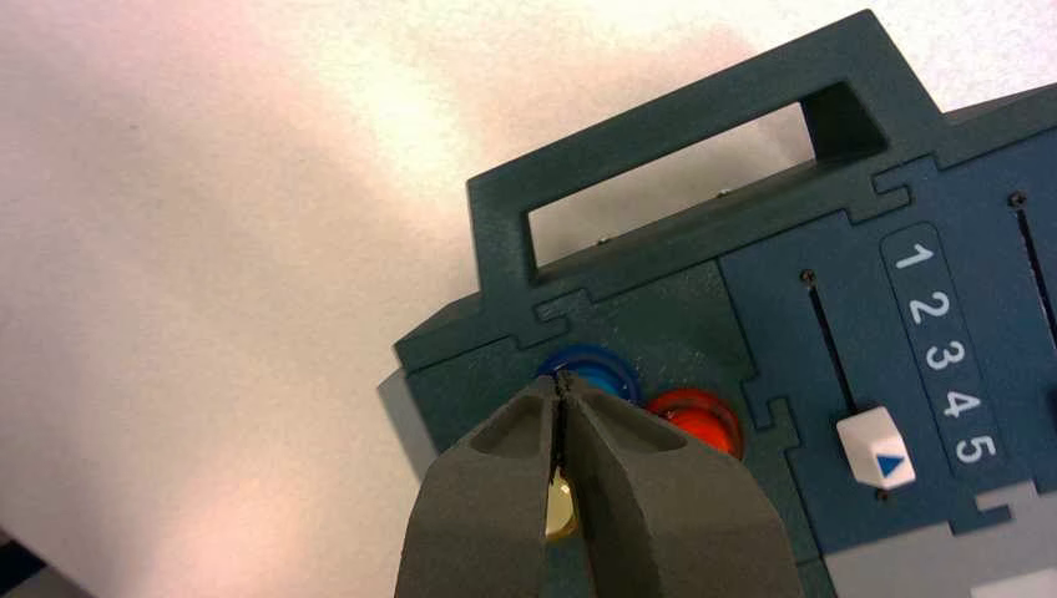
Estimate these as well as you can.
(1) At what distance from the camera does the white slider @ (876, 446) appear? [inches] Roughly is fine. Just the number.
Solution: 6
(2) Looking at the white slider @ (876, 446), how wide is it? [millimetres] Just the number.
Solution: 16
